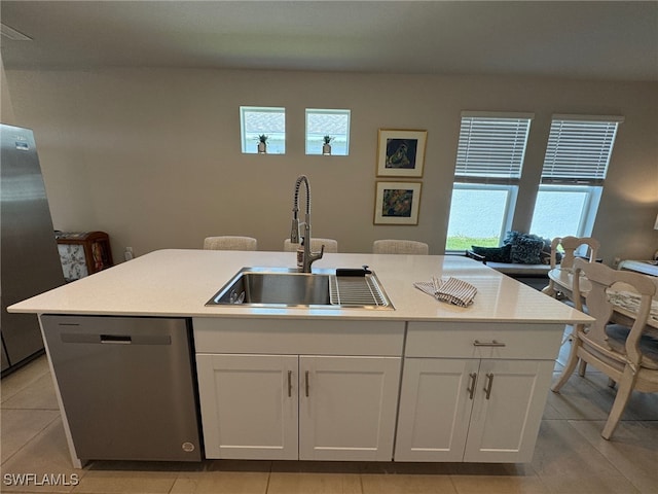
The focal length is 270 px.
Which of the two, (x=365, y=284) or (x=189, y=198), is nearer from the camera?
(x=365, y=284)

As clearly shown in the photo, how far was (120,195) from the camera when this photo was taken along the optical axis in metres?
3.35

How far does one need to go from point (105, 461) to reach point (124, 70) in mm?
3695

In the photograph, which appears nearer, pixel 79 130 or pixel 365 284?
pixel 365 284

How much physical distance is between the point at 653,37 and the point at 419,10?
1948mm

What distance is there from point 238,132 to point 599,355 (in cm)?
374

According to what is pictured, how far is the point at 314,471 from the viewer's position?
135 centimetres

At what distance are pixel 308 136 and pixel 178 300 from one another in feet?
8.65

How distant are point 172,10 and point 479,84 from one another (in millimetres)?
3111

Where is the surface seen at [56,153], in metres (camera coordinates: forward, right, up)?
(3.21, -3.25, 1.11)

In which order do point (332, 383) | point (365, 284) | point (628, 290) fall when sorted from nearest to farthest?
1. point (332, 383)
2. point (365, 284)
3. point (628, 290)

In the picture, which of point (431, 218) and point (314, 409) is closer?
point (314, 409)

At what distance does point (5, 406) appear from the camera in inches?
67.7

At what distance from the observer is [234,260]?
1802 mm

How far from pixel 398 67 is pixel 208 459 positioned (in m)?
3.62

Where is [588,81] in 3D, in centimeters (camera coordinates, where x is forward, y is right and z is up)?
(313, 301, 191)

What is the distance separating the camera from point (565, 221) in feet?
11.7

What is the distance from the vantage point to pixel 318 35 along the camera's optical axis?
223 centimetres

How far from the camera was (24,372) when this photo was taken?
204 centimetres

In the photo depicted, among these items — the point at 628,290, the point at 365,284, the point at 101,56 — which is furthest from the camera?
the point at 101,56

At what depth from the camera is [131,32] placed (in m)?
2.26

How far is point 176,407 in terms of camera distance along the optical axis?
4.00 ft

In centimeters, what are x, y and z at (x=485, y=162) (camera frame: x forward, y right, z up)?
(338, 197, 106)
